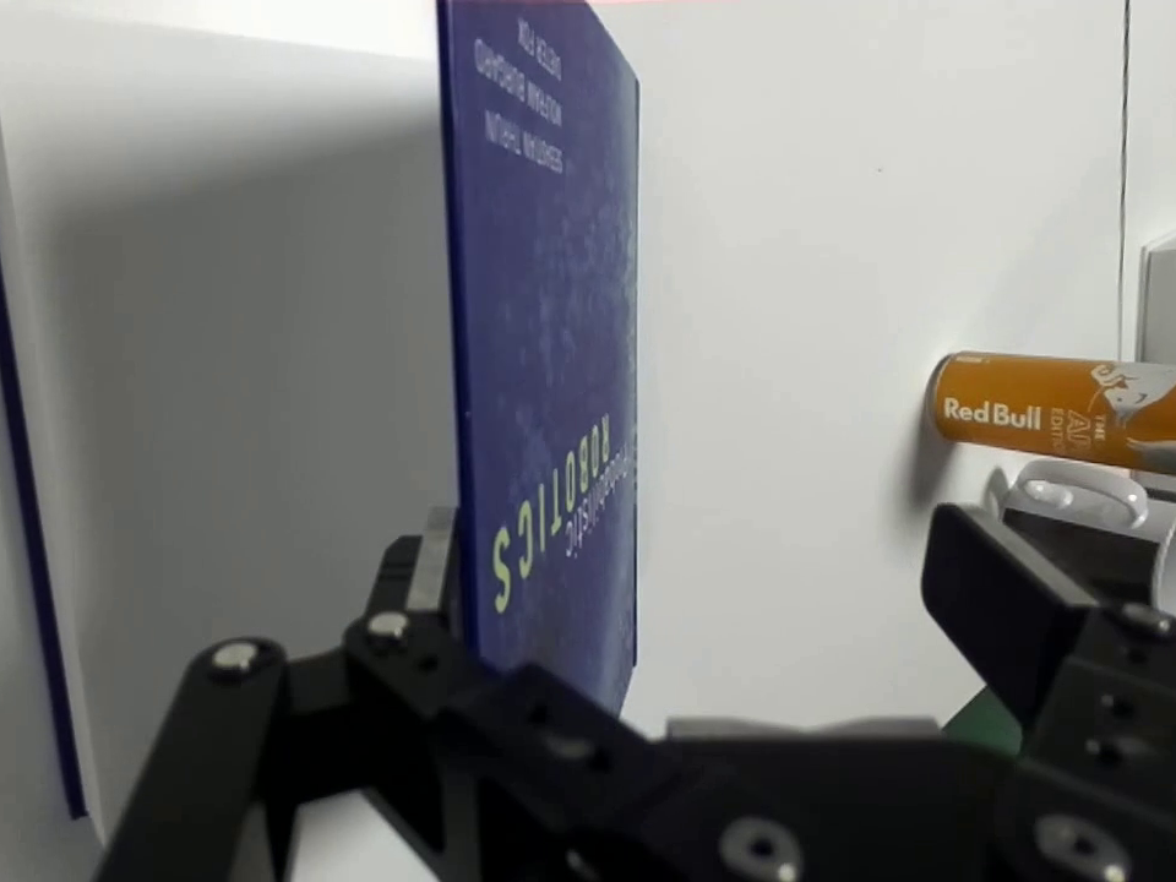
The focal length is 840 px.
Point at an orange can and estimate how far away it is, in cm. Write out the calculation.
Pixel: (1152, 418)
Endpoints: (1101, 462), (1111, 361)
Span in the image = sqrt((1111 - 1101)^2 + (462 - 361)^2) = 101 px
Physical span ≈ 5.4 cm
Distance from the camera = focal length * physical span / span in the image = 840 * 5.4 / 101 = 44.9 cm
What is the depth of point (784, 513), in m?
0.446
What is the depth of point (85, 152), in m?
0.235
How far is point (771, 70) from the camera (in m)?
0.393
